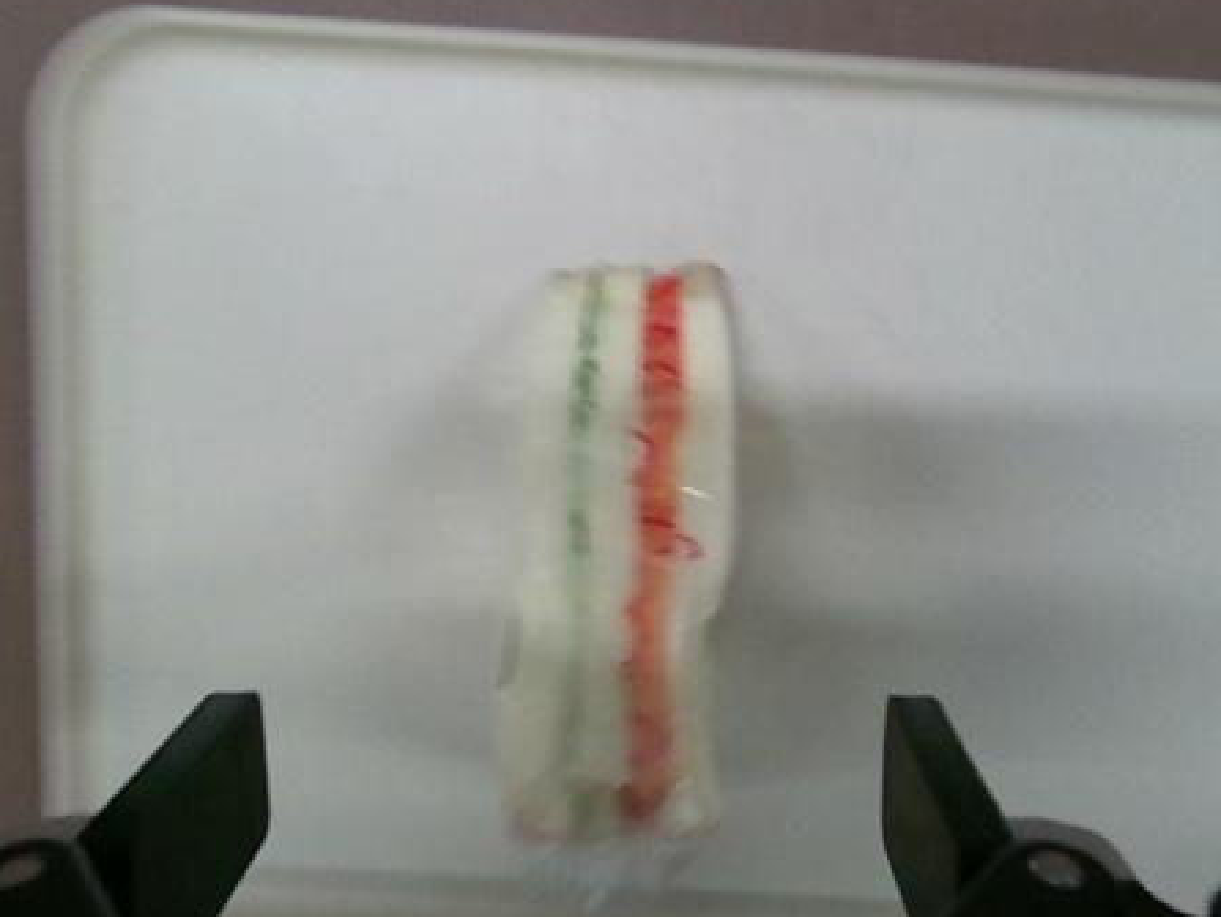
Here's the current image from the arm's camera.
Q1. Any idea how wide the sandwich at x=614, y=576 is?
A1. About 5.8 centimetres

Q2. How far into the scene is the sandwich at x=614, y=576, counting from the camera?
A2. About 27.2 centimetres

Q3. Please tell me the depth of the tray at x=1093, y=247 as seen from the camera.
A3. About 29.9 centimetres

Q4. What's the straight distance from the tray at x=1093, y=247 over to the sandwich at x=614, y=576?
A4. About 16.2 centimetres

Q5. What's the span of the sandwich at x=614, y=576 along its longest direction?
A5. About 15.1 centimetres

